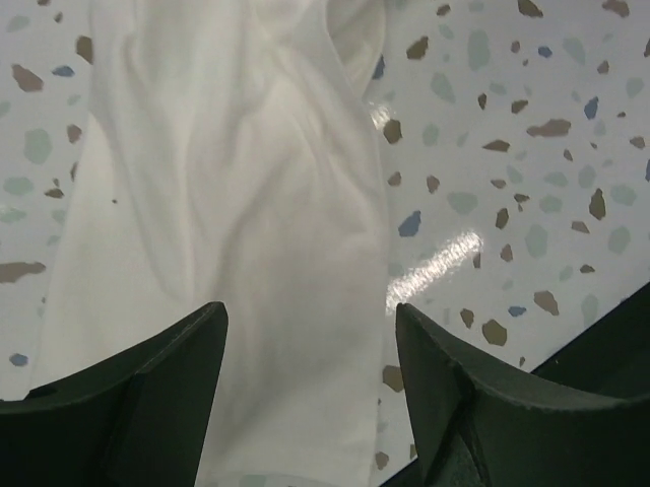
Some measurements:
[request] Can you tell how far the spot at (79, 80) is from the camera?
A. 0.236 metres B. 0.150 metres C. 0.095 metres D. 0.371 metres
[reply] A
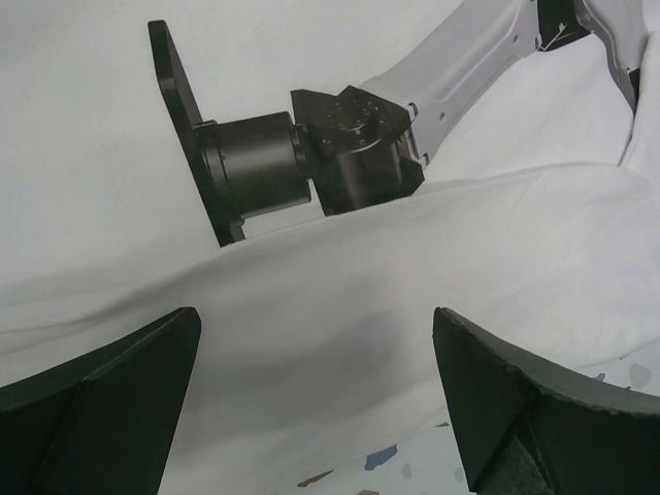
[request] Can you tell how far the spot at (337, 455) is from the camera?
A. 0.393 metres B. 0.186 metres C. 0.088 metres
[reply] B
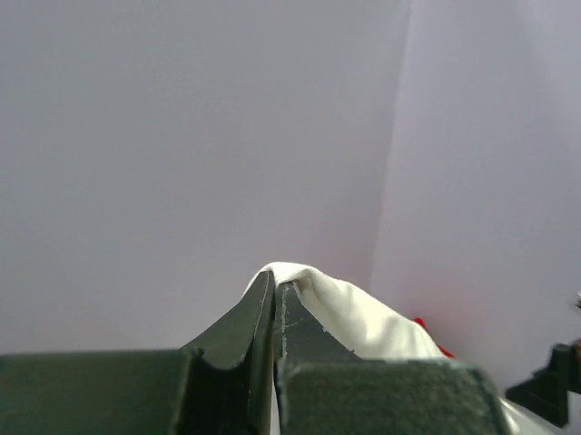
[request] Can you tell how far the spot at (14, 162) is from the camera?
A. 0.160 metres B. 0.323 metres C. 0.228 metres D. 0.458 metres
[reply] D
